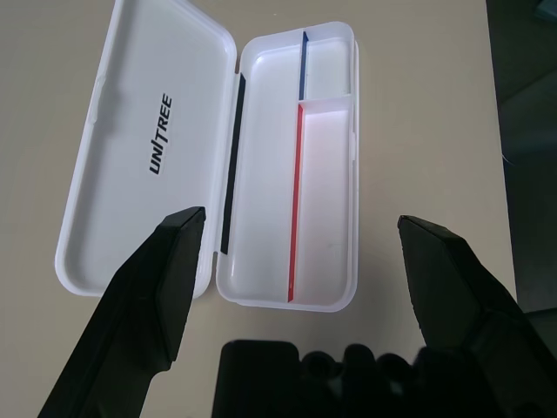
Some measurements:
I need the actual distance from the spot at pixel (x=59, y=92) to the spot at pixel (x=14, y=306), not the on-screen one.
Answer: Approximately 212 millimetres.
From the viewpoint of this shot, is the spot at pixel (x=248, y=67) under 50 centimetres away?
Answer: Yep.
